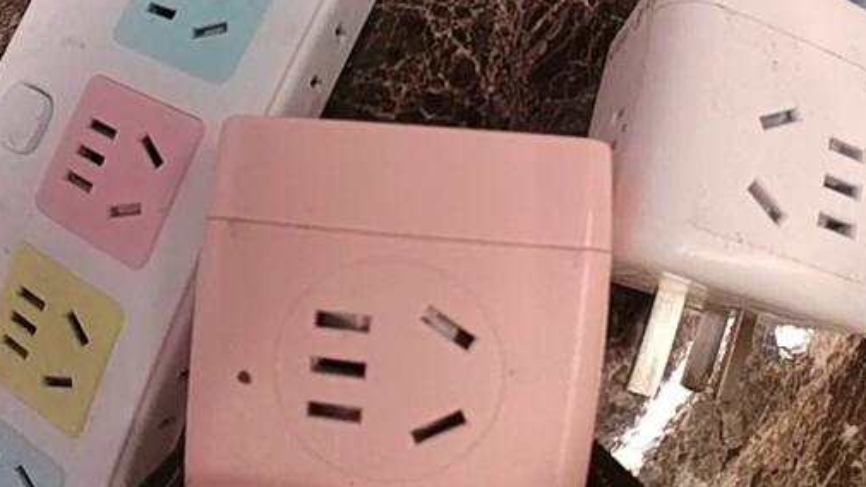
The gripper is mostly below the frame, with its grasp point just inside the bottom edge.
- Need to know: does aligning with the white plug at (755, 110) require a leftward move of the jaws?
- No.
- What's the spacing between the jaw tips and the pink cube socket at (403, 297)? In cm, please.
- The fingertips are 4.0cm from the pink cube socket at (403, 297).
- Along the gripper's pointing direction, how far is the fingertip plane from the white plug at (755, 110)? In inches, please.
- 0.5in from the fingertips.
